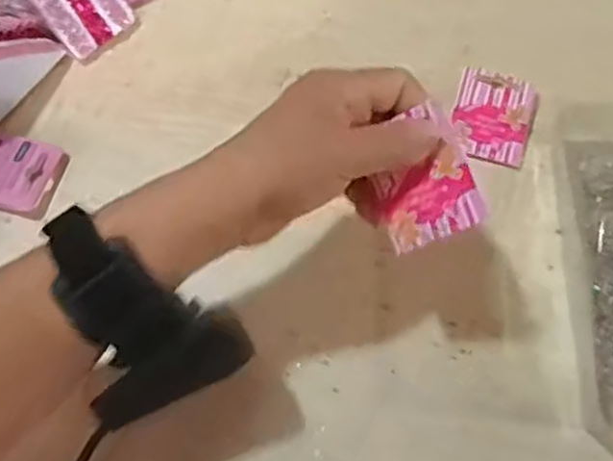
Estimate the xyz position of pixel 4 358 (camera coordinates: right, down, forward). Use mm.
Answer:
(-120, 49, 309)

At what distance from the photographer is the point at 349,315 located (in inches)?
16.22

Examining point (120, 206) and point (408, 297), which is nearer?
point (120, 206)

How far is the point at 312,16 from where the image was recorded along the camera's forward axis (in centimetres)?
48.7

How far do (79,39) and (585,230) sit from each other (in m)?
0.330

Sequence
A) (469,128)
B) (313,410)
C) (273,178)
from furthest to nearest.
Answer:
(469,128) > (313,410) > (273,178)

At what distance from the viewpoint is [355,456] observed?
386mm

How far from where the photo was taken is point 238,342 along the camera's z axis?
1.141 feet

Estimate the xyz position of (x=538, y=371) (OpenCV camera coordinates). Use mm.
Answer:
(120, 70, 400)

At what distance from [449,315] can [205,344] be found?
5.42 inches

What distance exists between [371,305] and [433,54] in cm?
17.2

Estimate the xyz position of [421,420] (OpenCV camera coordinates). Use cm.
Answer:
(5.8, 9.3, 39.3)

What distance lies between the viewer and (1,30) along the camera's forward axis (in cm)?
43.7

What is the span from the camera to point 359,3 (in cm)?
49.0

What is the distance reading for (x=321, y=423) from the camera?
39.2 centimetres

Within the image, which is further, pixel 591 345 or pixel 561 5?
pixel 561 5

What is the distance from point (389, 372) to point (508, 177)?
134mm

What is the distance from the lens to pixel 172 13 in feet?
1.591

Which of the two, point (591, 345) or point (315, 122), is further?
point (591, 345)

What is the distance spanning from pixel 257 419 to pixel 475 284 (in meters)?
0.134

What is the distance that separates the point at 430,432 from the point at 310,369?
6.7 centimetres

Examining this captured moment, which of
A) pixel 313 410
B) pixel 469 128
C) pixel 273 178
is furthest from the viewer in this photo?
pixel 469 128

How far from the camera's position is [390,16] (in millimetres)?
486
